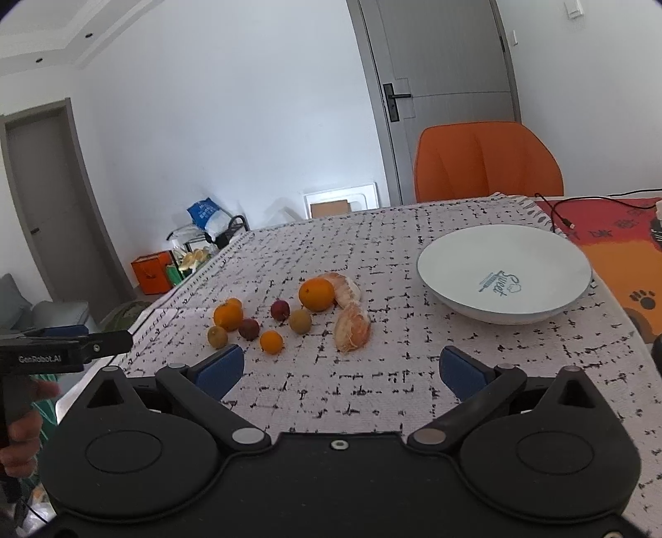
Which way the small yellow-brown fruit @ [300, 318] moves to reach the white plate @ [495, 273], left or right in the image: right.
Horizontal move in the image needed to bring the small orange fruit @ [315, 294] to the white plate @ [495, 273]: right.
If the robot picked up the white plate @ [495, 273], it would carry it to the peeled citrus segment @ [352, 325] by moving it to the left in the frame.
